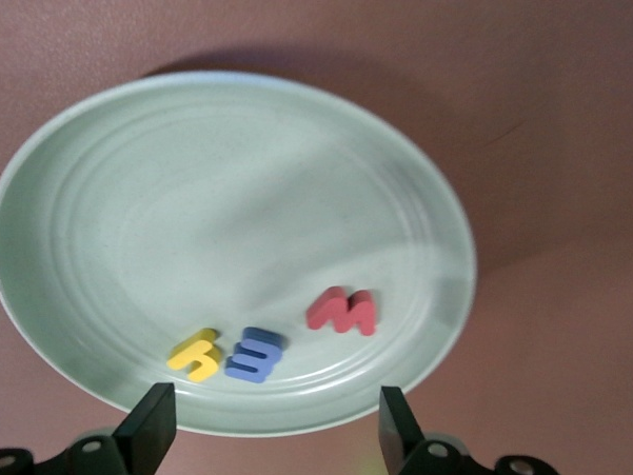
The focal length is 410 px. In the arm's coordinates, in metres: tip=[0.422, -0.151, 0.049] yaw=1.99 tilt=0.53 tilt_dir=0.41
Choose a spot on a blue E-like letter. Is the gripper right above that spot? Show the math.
Blue E-like letter: pixel (255, 355)
Where the gripper would land: (283, 316)
Offset right in the image: about -0.016 m
Offset up in the image: about -0.023 m
Image right, in the arm's axes = (cos(yaw), sin(yaw)) = (cos(1.99), sin(1.99)) = (-0.407, 0.913)
Image up, in the arm's axes = (-sin(yaw), cos(yaw)) = (-0.913, -0.407)
Move = offset right * image right + offset up * image up = -0.016 * (-0.407, 0.913) + (-0.023) * (-0.913, -0.407) = (0.028, -0.005) m
Goal = tip + move = (0.422, -0.151) + (0.028, -0.005) = (0.450, -0.156) m
Length of the move = sqrt(0.028^2 + (-0.005)^2) = 0.028 m
Lined up (within 0.02 m)? 0.028 >= 0.02, so no
